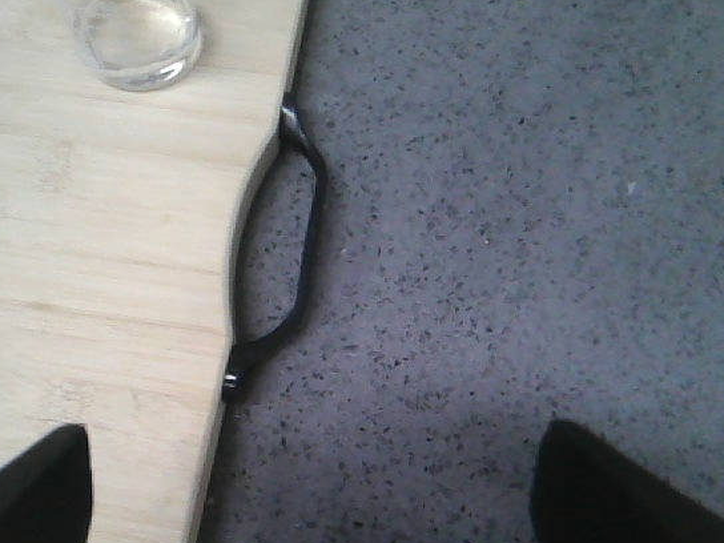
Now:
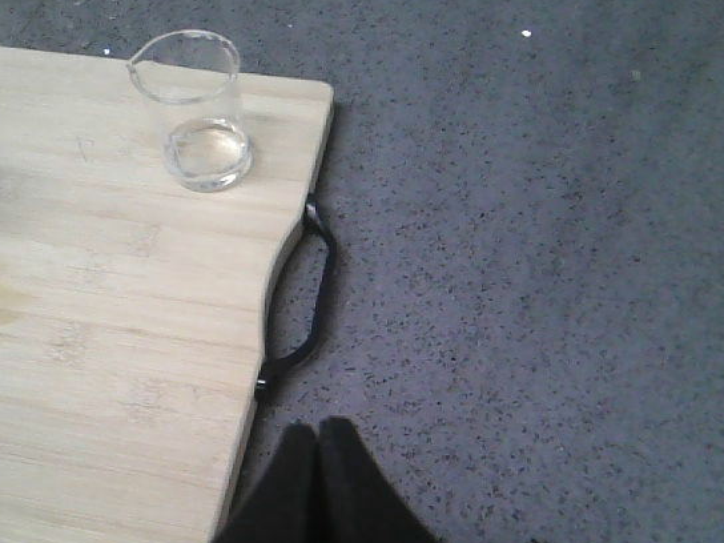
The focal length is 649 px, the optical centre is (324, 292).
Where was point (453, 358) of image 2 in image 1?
[488, 329]
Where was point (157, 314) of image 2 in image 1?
[76, 281]
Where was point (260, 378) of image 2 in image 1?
[228, 373]
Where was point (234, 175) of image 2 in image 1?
[179, 64]
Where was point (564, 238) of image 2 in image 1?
[632, 154]
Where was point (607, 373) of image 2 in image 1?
[692, 344]
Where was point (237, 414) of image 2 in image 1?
[197, 431]
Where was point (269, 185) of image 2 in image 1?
[229, 81]
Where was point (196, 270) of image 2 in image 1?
[129, 212]
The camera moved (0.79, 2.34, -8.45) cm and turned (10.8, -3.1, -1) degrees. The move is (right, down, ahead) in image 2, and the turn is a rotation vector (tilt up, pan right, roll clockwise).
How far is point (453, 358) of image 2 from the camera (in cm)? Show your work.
Same point in image 1: (488, 329)
Lens distortion: small
With the camera's turn undone = (488, 329) rotated by (-10.8, 3.1, 1) degrees = (530, 460)
Disparity in y = 460 - 358 = 102 px
Pixels from centre = 460 - 292 = 168 px
Depth = (focal length × move down - pixels from centre × move ahead) / disparity = (649 × 2.34 - 168 × (-8.45)) / 102 = (1518.66 - (-1419.6)) / 102 = 2938.26 / 102 = 28.8 cm
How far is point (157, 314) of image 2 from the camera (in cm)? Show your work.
Same point in image 1: (76, 281)
Lens distortion: small
With the camera's turn undone = (76, 281) rotated by (-10.8, 3.1, 1) degrees = (112, 399)
Disparity in y = 399 - 314 = 85 px
Pixels from centre = 399 - 292 = 107 px
Depth = (focal length × move down - pixels from centre × move ahead) / disparity = (649 × 2.34 - 107 × (-8.45)) / 85 = (1518.66 - (-904.15)) / 85 = 2422.81 / 85 = 28.5 cm
